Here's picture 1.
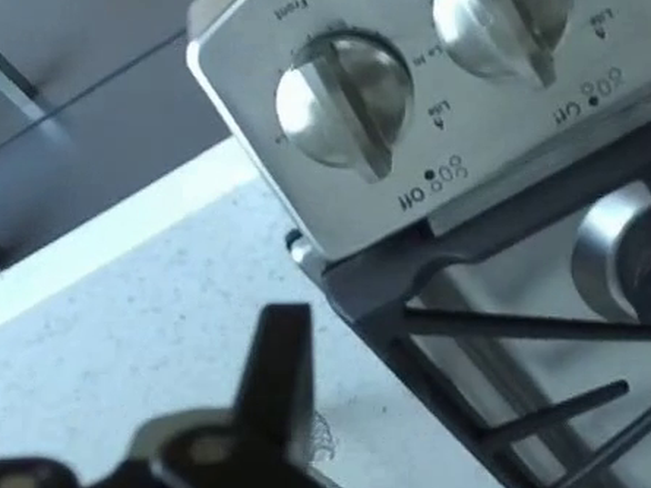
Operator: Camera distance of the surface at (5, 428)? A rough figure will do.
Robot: Approximately 519 mm
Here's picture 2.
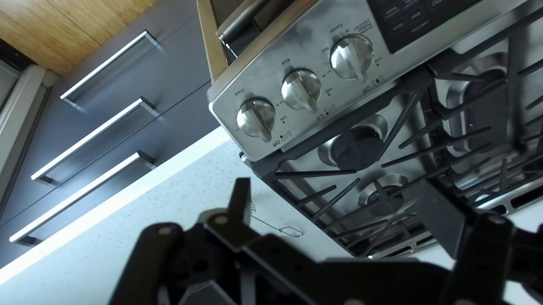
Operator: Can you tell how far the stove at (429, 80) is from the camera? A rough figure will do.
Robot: Approximately 401 mm
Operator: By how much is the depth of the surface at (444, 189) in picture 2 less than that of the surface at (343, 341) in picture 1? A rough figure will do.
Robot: 364 mm
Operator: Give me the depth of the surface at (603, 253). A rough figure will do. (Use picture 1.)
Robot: Approximately 515 mm
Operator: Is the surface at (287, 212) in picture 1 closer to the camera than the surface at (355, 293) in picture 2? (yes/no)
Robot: No
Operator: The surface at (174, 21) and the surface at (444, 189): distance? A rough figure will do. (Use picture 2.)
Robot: Approximately 833 mm
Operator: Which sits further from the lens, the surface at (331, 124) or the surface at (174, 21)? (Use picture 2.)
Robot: The surface at (174, 21)
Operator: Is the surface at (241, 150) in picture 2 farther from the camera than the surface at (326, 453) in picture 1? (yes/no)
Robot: No
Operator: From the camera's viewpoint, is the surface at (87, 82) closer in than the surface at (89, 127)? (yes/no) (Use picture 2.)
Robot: No
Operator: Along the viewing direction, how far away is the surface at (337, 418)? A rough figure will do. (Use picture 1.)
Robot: Approximately 549 mm
